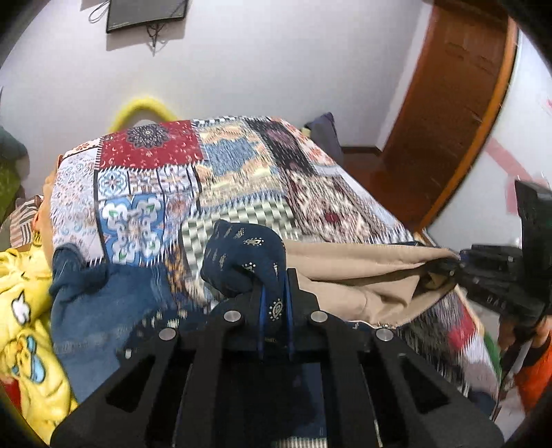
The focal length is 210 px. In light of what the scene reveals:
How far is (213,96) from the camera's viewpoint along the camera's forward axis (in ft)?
3.26

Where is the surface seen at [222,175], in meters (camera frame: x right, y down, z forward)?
(-0.111, -0.097, 0.411)

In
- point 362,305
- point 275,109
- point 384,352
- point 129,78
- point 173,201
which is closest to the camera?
point 384,352

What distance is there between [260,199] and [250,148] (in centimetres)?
14.5

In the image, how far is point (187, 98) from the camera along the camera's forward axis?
0.93 meters

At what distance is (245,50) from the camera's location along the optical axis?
847mm

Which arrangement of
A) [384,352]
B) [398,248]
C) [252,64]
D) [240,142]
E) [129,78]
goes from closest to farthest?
1. [384,352]
2. [398,248]
3. [240,142]
4. [129,78]
5. [252,64]

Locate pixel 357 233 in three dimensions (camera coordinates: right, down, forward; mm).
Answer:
(172, 21, 429)

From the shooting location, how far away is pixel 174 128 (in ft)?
1.48

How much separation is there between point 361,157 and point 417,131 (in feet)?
2.06

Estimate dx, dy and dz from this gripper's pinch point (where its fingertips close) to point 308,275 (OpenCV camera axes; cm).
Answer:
(2.3, 0.4, 2.3)

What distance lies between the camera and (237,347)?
6.3cm

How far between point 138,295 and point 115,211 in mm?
146

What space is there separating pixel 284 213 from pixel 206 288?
0.18 metres

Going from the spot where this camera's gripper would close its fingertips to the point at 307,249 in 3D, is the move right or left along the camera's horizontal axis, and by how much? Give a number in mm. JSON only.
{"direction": "right", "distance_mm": 24}

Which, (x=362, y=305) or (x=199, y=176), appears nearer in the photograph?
(x=362, y=305)

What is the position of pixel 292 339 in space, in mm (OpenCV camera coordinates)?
(6, 42, 68)

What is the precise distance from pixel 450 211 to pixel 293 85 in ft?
4.06

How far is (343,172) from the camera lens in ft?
1.89

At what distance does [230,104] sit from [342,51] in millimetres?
851

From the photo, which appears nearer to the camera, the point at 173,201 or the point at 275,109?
the point at 173,201

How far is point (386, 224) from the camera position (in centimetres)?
44.7

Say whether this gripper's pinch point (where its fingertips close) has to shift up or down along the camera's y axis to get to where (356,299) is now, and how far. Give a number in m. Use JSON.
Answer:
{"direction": "down", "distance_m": 0.023}

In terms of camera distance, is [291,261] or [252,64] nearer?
[291,261]

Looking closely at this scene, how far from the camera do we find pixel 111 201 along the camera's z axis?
0.28 meters

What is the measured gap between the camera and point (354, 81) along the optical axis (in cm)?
126.4

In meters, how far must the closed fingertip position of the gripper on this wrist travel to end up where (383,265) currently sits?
0.10
